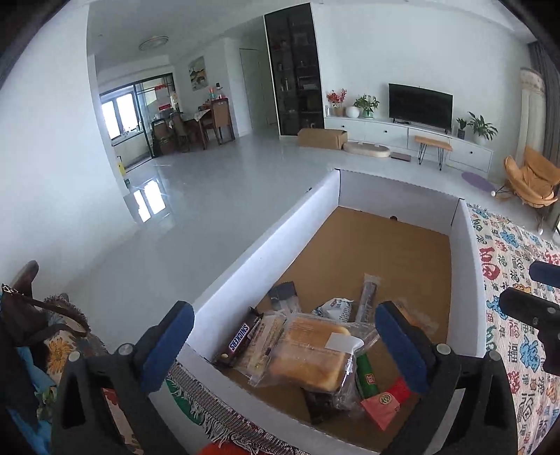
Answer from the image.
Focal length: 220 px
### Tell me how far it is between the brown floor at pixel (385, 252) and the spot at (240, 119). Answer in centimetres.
419.6 cm.

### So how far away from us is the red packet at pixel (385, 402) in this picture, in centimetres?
15.3 cm.

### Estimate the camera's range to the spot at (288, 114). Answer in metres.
2.950 m.

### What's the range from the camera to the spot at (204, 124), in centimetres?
343.4 cm.

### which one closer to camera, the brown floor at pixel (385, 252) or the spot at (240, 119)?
The brown floor at pixel (385, 252).

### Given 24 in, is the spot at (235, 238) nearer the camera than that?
Nope.

